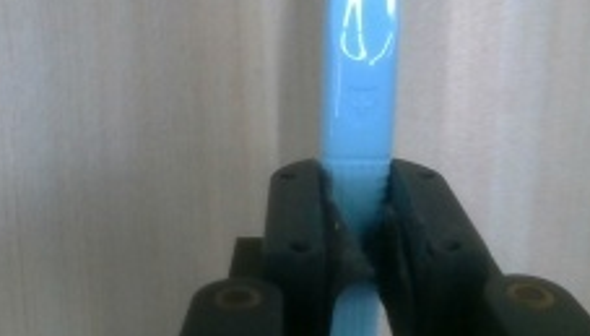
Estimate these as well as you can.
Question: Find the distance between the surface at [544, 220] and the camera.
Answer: 137 mm.

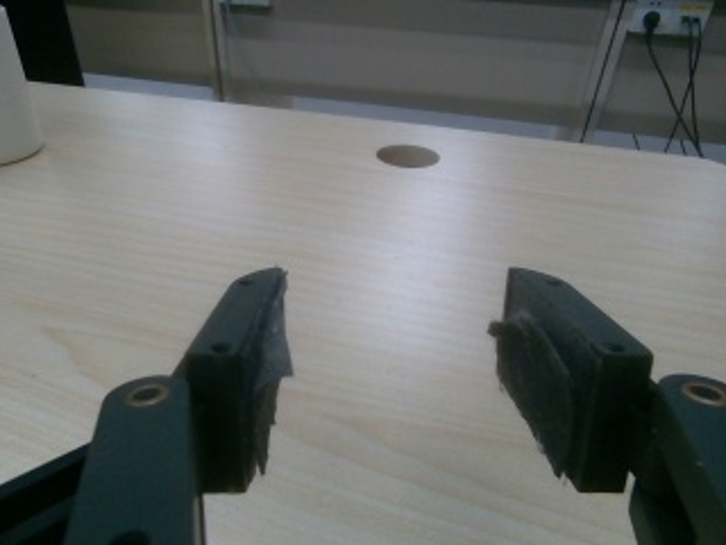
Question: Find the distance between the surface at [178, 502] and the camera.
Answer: 48 mm.

